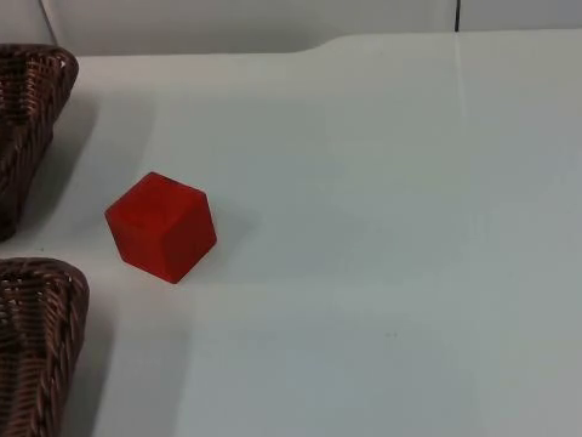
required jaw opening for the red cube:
74 millimetres
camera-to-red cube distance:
497 millimetres
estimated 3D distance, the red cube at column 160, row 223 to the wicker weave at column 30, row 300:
95 millimetres
